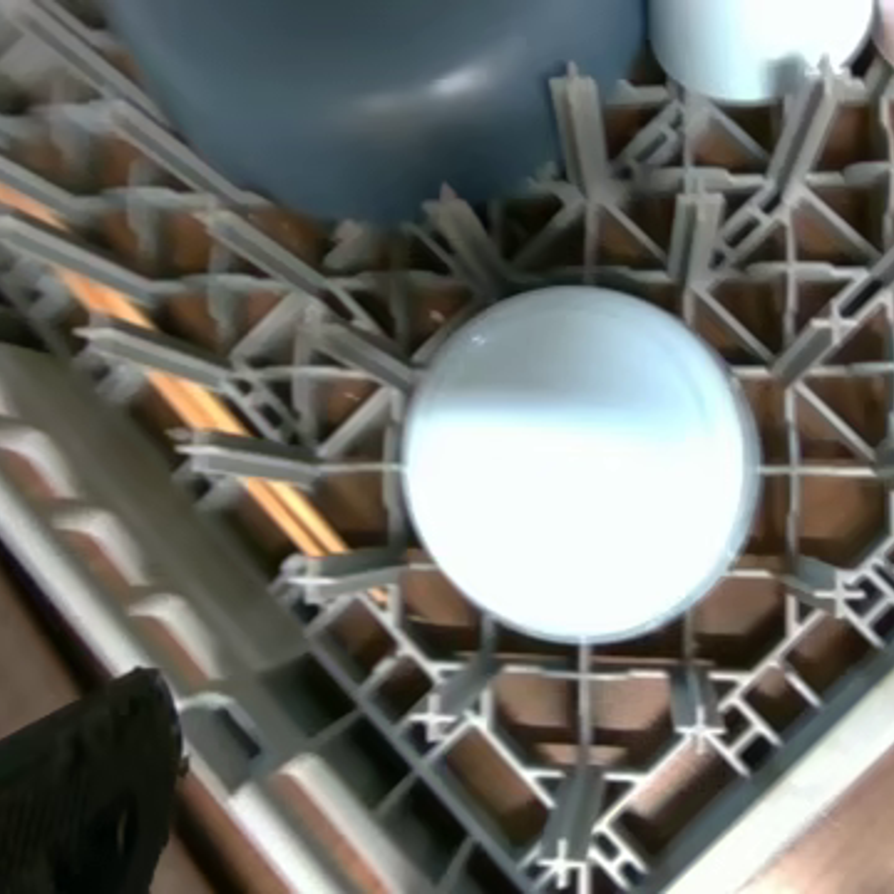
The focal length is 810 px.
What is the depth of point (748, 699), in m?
0.303
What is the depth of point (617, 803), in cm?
29.6
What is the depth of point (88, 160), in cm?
34.7
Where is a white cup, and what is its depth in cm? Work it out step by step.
Location: (579, 448)
Edges: (452, 337), (707, 591)
Size in pixels = sqrt((707 - 452)**2 + (591 - 337)**2) = 360 px
Actual size ~ 10.5 cm
Depth = focal length * actual size / size in pixels = 810 * 10.5 / 360 = 23.6 cm
